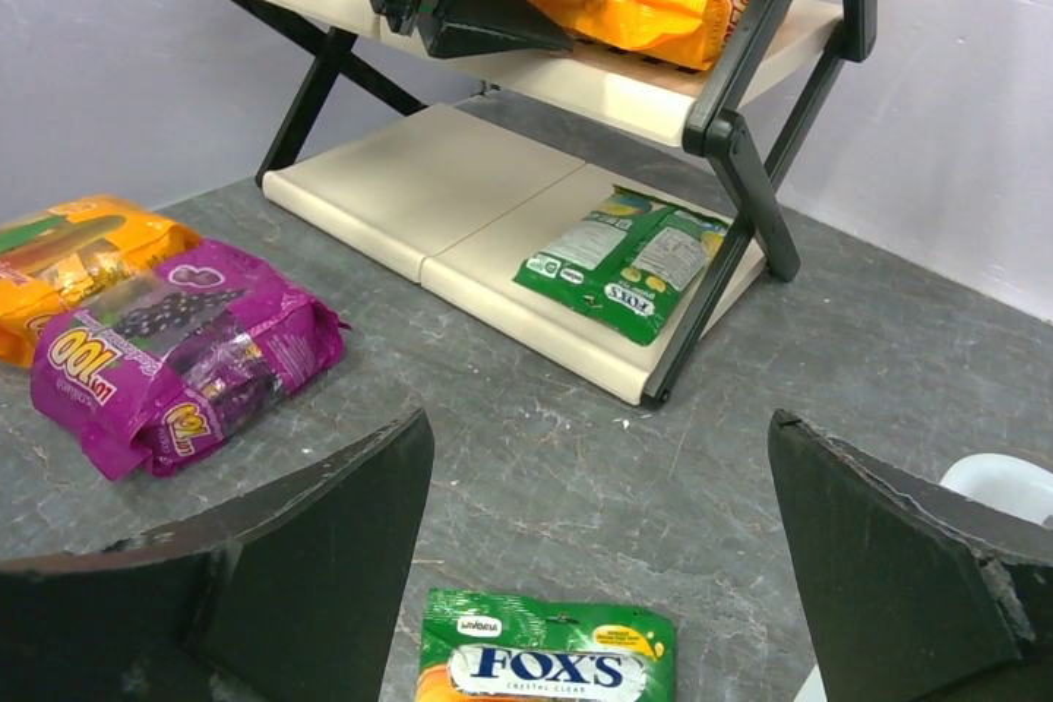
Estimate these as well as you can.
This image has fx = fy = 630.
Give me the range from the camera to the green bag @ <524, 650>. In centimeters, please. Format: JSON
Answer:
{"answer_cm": 32.4}
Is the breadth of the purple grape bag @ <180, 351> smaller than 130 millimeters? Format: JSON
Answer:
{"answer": false}
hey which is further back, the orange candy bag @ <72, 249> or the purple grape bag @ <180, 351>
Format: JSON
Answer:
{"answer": "orange candy bag"}
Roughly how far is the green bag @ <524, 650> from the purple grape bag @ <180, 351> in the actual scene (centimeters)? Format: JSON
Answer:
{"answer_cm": 28.2}
